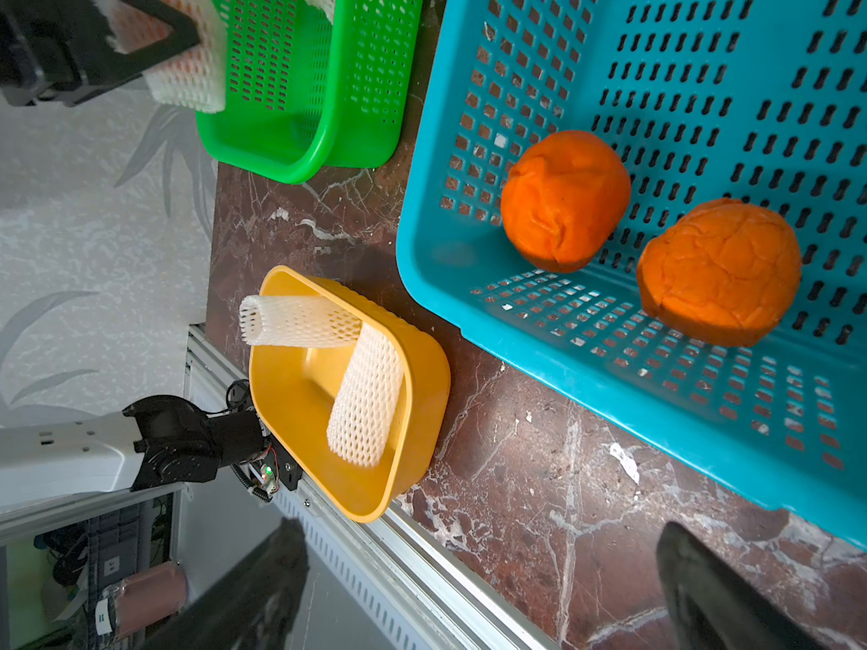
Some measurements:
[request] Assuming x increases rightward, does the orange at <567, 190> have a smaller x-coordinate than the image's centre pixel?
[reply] no
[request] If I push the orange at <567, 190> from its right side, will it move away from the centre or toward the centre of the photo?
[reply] toward the centre
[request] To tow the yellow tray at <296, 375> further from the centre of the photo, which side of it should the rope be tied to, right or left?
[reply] left
